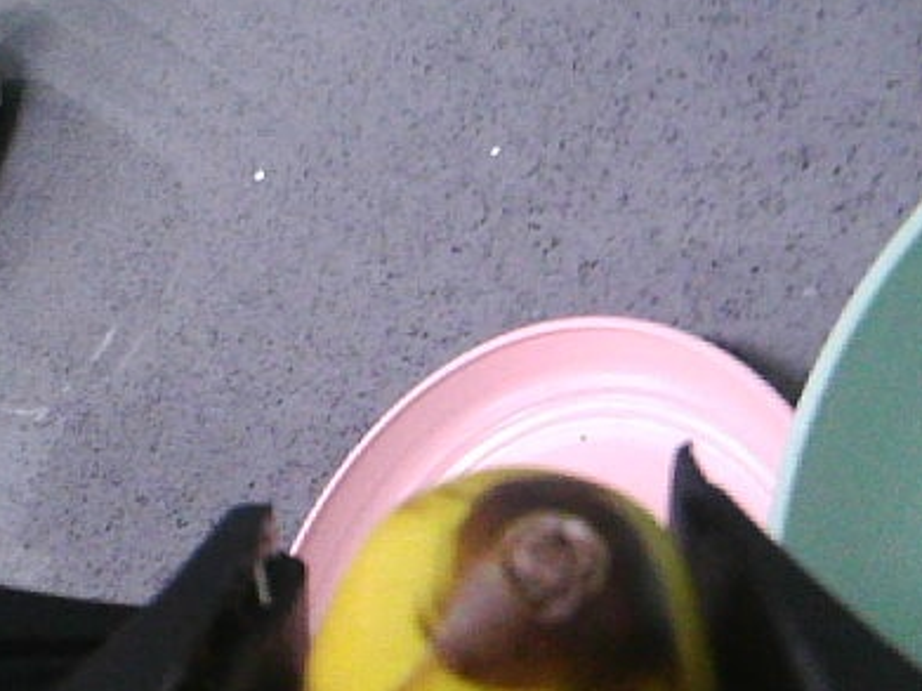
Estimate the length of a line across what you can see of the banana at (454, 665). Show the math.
Actual size ≈ 2.9 cm
Edge pixels: (310, 665), (710, 665)
Size in pixels = 710 - 310 = 400 px
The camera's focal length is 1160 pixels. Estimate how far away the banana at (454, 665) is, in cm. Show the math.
Distance = focal length × actual size / size in pixels = 1160 × 2.9 / 400 = 8.4 cm
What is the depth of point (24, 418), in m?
0.59
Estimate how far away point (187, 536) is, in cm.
45.4
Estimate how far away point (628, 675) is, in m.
0.08
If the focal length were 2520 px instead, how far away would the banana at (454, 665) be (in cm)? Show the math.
Distance = focal length × actual size / size in pixels = 2520 × 2.9 / 400 = 18.3 cm
